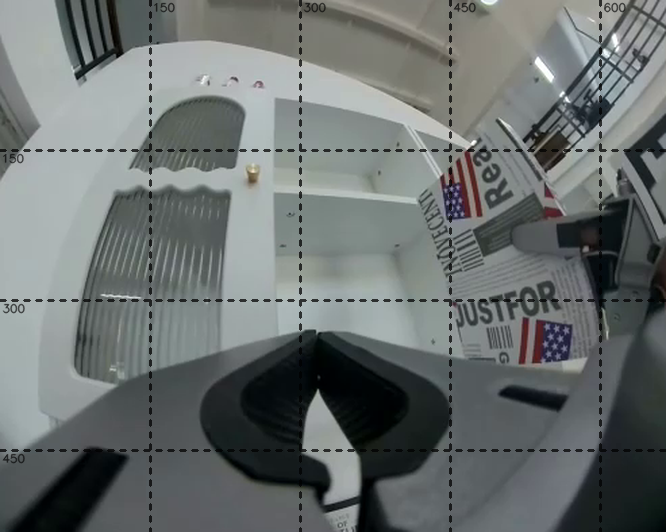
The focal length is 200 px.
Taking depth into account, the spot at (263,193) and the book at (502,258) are 309 millimeters apart.
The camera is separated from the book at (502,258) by 195 millimeters.
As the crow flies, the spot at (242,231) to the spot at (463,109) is 6320 millimeters.
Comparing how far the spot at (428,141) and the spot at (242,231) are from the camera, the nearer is the spot at (242,231).
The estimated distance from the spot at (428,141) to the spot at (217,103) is 638 millimeters.
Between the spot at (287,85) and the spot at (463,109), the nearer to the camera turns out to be the spot at (287,85).
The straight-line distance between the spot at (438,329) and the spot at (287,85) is 1352 millimeters.
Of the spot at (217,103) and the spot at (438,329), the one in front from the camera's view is the spot at (217,103).
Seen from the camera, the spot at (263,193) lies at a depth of 262 millimeters.
